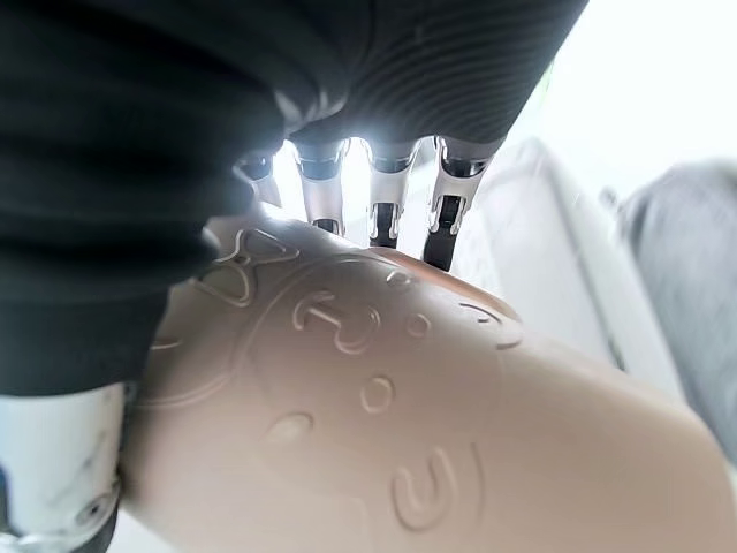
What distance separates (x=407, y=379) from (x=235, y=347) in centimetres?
3.8

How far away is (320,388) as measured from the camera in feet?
0.243

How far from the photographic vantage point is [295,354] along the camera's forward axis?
78mm

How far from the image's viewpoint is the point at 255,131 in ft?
0.184

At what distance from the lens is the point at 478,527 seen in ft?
0.213

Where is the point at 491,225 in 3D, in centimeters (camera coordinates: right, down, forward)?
(28.8, -14.3, 74.8)

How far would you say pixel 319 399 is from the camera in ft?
0.239

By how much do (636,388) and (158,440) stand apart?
0.106m

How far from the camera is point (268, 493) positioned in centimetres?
6.7

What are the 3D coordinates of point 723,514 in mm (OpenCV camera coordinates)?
(73, 43, 69)

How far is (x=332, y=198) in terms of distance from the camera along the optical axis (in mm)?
136

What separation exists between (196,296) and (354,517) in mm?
57

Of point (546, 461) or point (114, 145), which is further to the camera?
point (546, 461)

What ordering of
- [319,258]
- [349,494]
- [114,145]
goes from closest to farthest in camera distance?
[114,145]
[349,494]
[319,258]

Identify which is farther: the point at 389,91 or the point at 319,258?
the point at 319,258

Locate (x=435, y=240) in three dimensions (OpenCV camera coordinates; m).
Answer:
(0.039, -0.025, 0.165)

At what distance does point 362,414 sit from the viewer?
7.2 cm

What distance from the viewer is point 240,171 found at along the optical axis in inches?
2.45

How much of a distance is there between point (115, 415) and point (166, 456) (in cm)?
1.3

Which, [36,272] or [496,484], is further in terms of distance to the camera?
[496,484]

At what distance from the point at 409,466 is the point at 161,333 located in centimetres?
5.9

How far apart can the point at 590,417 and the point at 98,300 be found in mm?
93

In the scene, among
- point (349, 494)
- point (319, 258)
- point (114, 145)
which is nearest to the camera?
point (114, 145)
